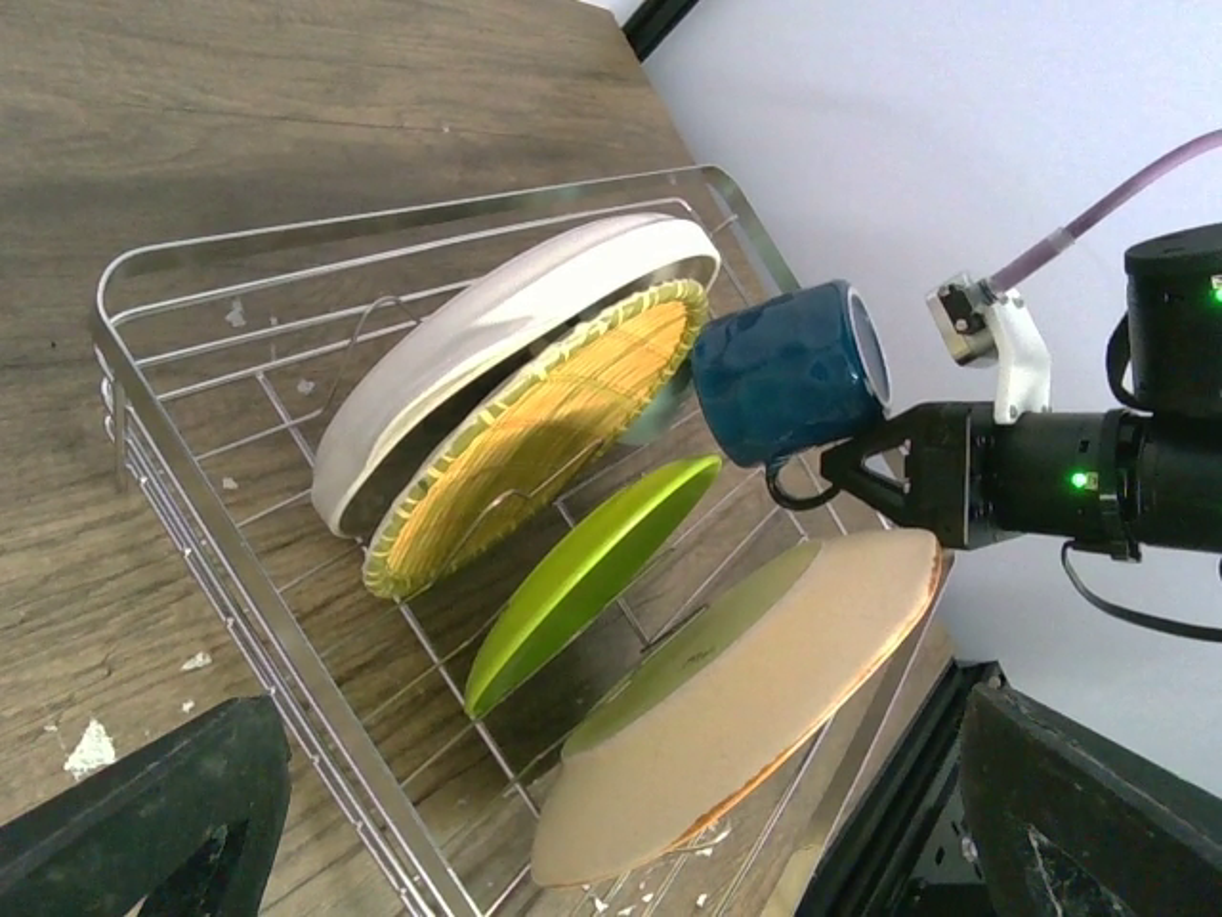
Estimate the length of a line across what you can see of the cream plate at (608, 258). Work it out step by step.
Physical size ≈ 15.0 cm
Edge pixels: (314, 483), (681, 220)
Size in pixels = √((681 - 314)² + (483 - 220)²) = 452 px
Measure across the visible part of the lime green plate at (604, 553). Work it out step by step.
Physical size ≈ 12.5 cm
Edge pixels: (466, 690), (700, 457)
Size in pixels = √((700 - 466)² + (690 - 457)²) = 330 px
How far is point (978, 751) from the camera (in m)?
0.090
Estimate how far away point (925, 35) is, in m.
0.631
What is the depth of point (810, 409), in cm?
37.7
